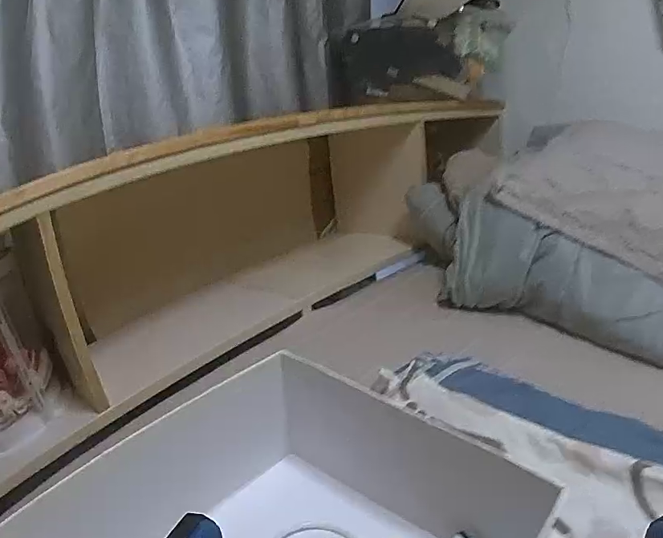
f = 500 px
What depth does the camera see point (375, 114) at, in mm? It's roughly 829 mm from the lens.
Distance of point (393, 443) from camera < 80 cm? yes
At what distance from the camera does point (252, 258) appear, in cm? Looks like 101.1 cm.
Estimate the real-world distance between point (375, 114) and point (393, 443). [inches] I'd say 24.4 in.
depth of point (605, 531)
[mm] The camera is 276 mm from point (605, 531).
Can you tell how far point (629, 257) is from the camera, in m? Somewhere near 0.619 m.
